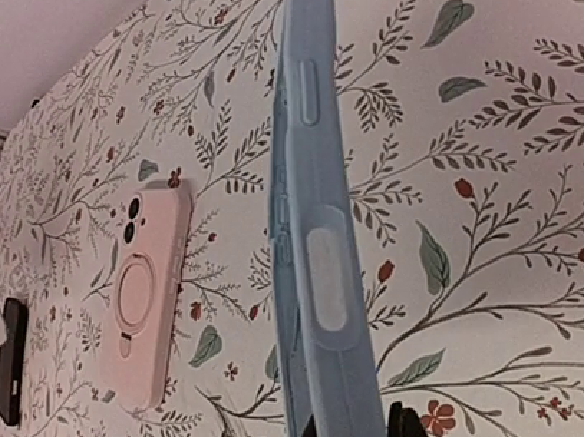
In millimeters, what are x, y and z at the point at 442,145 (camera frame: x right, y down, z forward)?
(66, -32, 206)

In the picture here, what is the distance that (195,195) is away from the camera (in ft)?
1.06

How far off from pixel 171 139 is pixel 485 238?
0.26 m

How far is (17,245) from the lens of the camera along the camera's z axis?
0.59 metres

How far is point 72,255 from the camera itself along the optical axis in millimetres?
450

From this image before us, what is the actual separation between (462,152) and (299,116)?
12.1cm

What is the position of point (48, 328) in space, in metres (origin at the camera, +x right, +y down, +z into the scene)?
(-0.257, 0.118, 0.466)

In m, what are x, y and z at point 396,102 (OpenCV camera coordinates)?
(0.050, -0.056, 0.229)

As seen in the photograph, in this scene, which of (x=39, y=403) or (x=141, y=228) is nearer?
(x=141, y=228)

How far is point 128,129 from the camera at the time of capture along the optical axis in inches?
16.56

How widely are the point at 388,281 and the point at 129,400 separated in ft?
0.69

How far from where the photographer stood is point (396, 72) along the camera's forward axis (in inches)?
9.15

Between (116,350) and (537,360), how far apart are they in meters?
0.28

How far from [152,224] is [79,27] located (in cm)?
37.4

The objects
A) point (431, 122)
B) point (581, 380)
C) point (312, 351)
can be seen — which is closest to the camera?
point (312, 351)

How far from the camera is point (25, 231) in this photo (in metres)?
0.58

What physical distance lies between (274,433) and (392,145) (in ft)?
0.51

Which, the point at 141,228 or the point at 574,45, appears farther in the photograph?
the point at 141,228

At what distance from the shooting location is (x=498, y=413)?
0.17 metres

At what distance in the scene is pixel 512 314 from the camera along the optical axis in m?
0.17

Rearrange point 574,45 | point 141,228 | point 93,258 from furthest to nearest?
point 93,258, point 141,228, point 574,45

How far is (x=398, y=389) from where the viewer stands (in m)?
0.20

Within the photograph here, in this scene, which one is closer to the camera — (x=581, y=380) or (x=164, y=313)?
(x=581, y=380)
